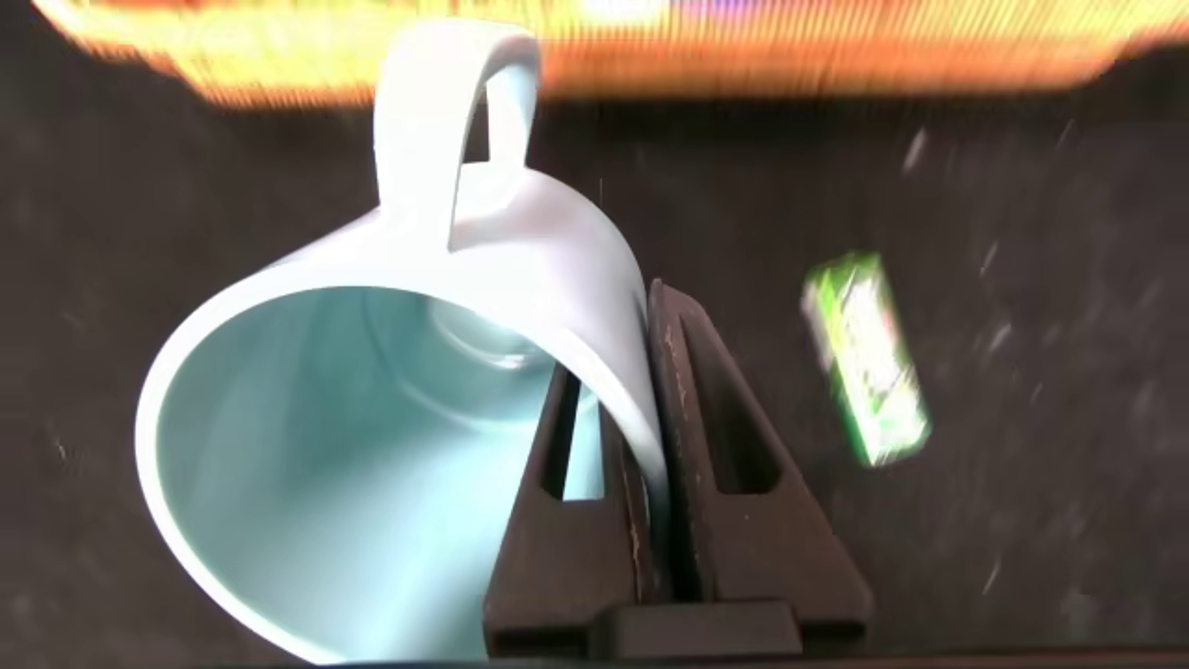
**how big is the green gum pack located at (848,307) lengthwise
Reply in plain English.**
From one end to the other, the green gum pack located at (848,307) is roughly 8.7 cm.

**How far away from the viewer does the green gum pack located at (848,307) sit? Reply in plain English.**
From the lens, the green gum pack located at (848,307) is about 24.3 cm away.

